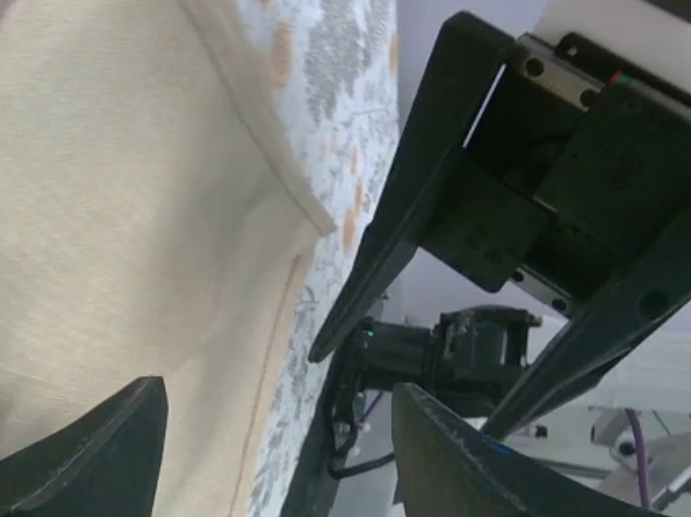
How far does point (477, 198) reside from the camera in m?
0.248

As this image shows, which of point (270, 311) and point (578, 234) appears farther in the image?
point (270, 311)

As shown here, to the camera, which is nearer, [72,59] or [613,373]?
[72,59]

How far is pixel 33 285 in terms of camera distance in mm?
152

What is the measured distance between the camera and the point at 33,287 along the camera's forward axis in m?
0.152

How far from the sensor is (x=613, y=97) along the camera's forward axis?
0.655 ft

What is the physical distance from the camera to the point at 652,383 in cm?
47.7

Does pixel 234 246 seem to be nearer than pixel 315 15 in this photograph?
Yes

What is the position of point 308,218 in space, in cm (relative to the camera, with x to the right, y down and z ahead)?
(-2.2, -2.2, 36.9)

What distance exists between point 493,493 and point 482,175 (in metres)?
0.174

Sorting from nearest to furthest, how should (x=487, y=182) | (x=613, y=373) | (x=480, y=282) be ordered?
(x=487, y=182), (x=480, y=282), (x=613, y=373)

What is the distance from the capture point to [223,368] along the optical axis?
0.900ft

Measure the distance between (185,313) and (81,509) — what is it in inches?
6.03

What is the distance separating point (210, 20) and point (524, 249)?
143mm

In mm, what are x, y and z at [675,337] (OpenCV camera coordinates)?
(240, 59, 488)

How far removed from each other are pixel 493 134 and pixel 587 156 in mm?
36

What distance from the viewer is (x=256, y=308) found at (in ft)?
1.014

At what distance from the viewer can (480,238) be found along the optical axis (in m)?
0.255

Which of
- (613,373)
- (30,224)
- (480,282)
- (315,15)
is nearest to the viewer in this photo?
(30,224)

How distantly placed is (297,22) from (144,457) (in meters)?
0.276

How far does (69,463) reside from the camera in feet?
0.281

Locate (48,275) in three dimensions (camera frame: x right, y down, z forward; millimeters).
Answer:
(-76, 4, 158)

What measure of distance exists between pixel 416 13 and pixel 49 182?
22.38 inches
